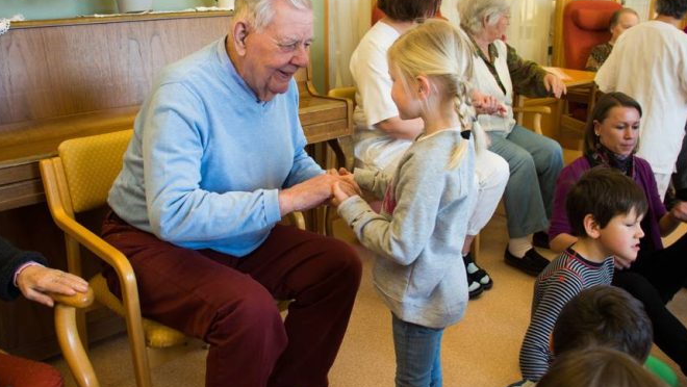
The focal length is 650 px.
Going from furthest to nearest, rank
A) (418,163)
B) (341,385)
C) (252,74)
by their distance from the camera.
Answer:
(341,385) > (252,74) > (418,163)

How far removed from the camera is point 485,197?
8.16ft

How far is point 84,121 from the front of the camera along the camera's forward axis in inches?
84.3

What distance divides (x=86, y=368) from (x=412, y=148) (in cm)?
82

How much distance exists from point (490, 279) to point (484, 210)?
0.32m

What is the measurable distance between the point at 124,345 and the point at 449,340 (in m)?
1.14

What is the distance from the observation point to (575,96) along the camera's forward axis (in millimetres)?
3999

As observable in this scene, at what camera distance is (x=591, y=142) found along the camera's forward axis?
227cm

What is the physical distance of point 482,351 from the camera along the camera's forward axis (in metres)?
2.20

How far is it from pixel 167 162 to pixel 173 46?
3.54 feet

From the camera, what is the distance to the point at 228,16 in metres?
2.49

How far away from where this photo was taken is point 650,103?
276 centimetres

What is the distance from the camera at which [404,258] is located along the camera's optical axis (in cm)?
133

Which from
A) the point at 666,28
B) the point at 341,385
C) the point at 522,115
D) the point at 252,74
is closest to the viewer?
the point at 252,74

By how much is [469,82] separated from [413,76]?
128mm

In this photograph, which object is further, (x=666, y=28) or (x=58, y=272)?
(x=666, y=28)

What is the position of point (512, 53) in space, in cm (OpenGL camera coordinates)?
(81, 67, -309)

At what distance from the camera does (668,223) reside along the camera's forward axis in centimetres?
213

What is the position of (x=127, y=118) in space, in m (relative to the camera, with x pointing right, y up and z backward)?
(-0.74, 0.26, -2.22)

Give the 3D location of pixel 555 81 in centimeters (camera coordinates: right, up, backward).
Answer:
(94, 50, -288)

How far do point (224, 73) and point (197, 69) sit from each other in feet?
0.22

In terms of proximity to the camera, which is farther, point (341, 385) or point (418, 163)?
point (341, 385)
